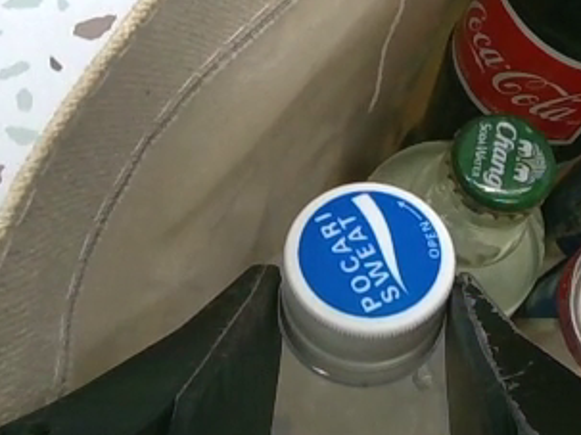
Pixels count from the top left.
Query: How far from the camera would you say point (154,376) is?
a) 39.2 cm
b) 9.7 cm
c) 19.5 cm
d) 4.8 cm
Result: b
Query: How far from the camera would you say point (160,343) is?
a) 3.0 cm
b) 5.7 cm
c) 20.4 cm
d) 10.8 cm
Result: d
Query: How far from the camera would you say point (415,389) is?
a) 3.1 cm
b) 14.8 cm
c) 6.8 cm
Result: b
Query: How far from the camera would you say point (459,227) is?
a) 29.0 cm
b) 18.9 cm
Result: b
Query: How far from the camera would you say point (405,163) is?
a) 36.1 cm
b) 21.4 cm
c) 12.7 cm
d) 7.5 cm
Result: b
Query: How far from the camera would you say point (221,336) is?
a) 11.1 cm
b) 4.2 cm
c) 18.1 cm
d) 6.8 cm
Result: a
